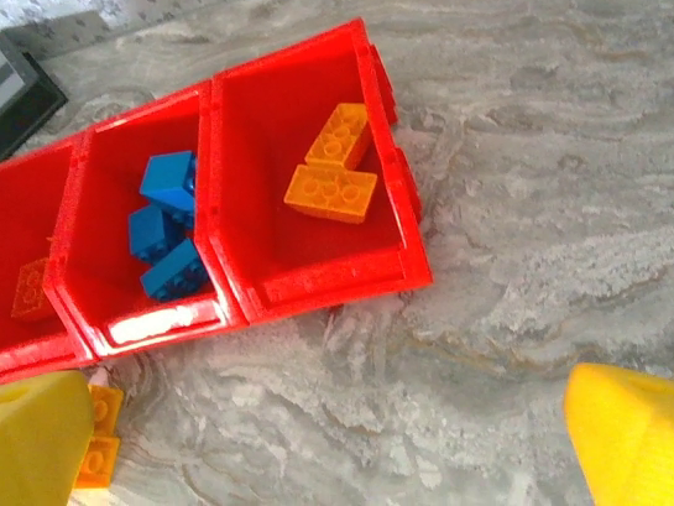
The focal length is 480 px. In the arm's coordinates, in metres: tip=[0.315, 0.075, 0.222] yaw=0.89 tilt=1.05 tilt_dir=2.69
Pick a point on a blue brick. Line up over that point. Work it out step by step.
Blue brick: pixel (155, 234)
Going straight down, the gripper lands at: (472, 467)
Error right in the image ≈ -0.204 m
Error up in the image ≈ 0.165 m
Image right, in the arm's axes = (cos(yaw), sin(yaw)) = (cos(0.89), sin(0.89)) = (0.629, 0.777)
Image up, in the arm's axes = (-sin(yaw), cos(yaw)) = (-0.777, 0.629)
Move = error right · image right + error up · image up = -0.204 · (0.629, 0.777) + 0.165 · (-0.777, 0.629) = (-0.257, -0.055) m
New position = tip + move = (0.315, 0.075) + (-0.257, -0.055) = (0.058, 0.020) m
Distance to move = √((-0.257)² + (-0.055)²) = 0.263 m
Already lined up (within 0.02 m)? 0.263 ≥ 0.02, so no
